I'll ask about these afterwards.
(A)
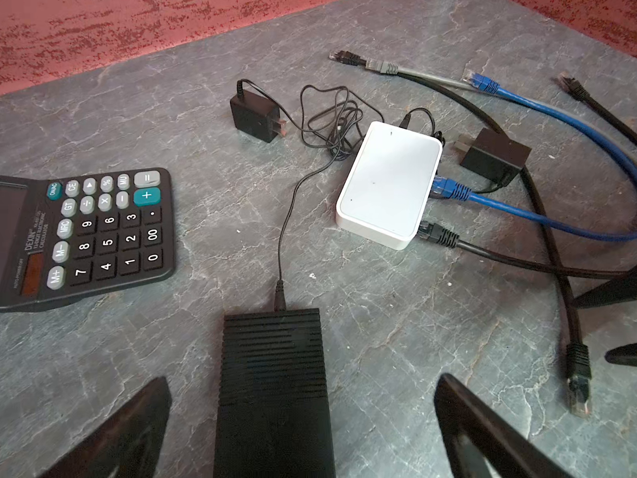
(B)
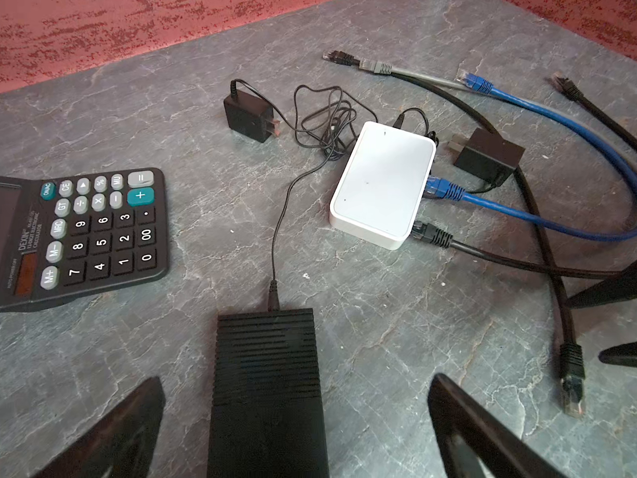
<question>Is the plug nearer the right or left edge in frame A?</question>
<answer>right</answer>
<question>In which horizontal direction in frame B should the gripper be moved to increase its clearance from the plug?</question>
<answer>left</answer>
